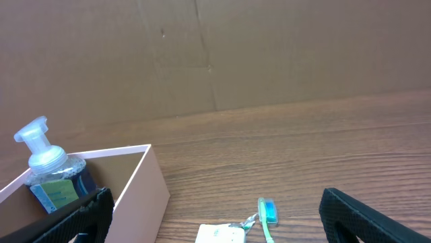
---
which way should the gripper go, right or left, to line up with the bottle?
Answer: Left.
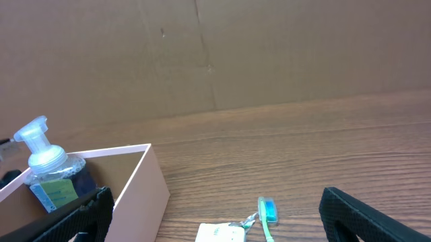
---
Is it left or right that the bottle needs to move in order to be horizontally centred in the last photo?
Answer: Right.
